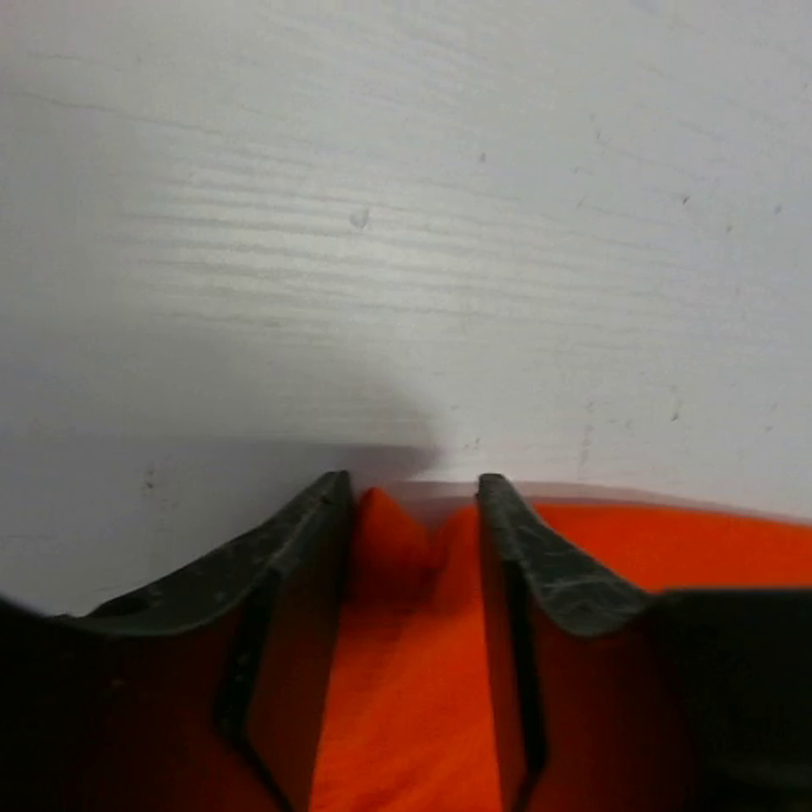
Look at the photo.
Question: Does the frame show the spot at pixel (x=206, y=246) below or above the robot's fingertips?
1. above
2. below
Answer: 1

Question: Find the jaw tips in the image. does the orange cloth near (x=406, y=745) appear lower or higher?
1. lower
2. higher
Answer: 1

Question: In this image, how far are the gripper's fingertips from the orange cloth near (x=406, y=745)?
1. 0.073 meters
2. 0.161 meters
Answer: 1

